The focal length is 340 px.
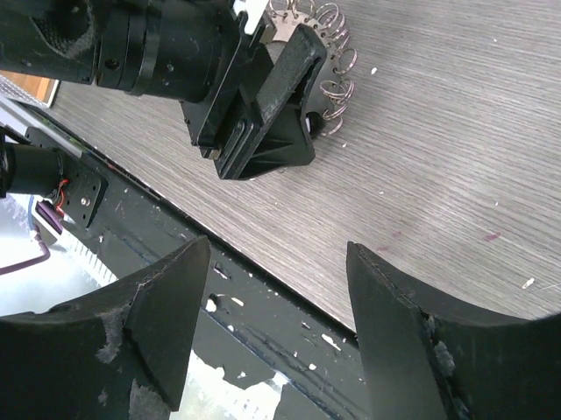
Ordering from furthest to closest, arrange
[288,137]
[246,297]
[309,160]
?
1. [246,297]
2. [309,160]
3. [288,137]

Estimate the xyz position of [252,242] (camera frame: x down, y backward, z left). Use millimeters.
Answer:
(31, -316, 27)

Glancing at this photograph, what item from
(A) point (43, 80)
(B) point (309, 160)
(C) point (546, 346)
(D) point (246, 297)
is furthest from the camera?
(A) point (43, 80)

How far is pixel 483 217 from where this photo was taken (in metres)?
0.23

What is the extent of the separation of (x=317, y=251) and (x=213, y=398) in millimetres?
181

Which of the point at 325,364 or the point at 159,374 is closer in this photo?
the point at 159,374

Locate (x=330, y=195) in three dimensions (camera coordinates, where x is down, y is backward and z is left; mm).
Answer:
(-11, -281, -40)

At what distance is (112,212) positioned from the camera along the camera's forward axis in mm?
410

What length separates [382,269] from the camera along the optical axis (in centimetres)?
11.0

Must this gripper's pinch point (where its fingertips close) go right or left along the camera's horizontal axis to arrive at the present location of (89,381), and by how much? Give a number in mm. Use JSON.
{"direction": "left", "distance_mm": 32}

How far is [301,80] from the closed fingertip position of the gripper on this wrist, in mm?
92

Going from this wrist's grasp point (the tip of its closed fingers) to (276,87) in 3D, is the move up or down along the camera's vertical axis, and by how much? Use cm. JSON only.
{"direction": "up", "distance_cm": 8.3}

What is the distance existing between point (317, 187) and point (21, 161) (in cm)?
36.0

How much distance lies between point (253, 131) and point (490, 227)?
0.552 ft

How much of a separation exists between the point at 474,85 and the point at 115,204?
1.259 ft

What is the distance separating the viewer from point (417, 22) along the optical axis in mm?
253

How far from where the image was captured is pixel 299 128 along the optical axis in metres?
0.23

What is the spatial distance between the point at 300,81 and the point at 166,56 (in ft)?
0.22

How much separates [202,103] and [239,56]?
0.04m

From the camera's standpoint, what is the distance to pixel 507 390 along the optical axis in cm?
5.0

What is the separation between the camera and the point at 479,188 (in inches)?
9.08

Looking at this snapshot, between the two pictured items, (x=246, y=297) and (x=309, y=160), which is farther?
(x=246, y=297)

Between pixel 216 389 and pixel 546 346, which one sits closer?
pixel 546 346

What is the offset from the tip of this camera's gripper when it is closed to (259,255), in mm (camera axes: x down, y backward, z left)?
(23, -163, 18)

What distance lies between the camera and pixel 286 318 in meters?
0.30

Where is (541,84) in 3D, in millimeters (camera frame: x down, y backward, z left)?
(-80, -216, -165)

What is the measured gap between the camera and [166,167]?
371 mm
